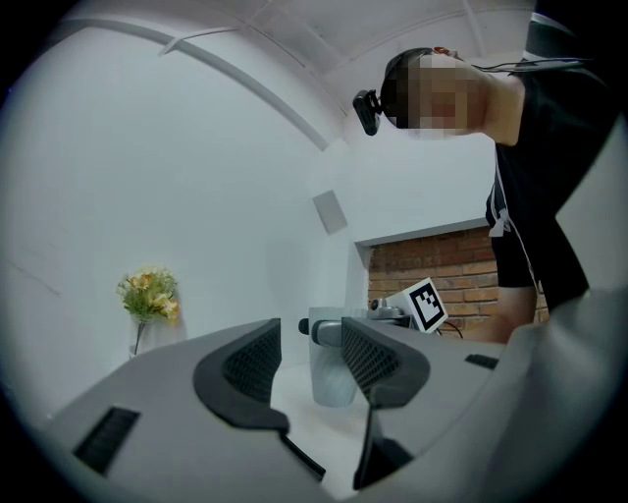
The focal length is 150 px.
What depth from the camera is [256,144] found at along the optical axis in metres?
0.591

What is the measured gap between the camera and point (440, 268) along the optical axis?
57.0cm

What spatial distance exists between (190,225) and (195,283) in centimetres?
18.1

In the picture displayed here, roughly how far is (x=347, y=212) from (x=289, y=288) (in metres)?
0.500

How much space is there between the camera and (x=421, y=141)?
0.673 meters

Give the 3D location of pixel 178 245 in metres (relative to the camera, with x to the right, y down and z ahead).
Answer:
(-0.404, -0.014, 0.350)

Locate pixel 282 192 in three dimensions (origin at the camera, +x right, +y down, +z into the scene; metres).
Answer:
(-0.152, -0.277, 0.673)

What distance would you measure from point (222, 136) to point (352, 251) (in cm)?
81.9

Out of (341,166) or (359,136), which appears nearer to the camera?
(341,166)

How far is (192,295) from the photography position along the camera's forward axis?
0.361 m

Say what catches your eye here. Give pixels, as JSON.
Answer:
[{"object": "cup", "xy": [332, 378]}]

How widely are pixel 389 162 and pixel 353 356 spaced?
3.444ft

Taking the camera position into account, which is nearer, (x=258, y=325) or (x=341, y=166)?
(x=258, y=325)

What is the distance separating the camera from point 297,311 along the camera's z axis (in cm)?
64.1

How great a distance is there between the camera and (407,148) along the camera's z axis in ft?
2.397

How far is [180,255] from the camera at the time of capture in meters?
0.351

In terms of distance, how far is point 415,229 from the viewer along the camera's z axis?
598 millimetres

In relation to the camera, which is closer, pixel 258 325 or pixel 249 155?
pixel 258 325
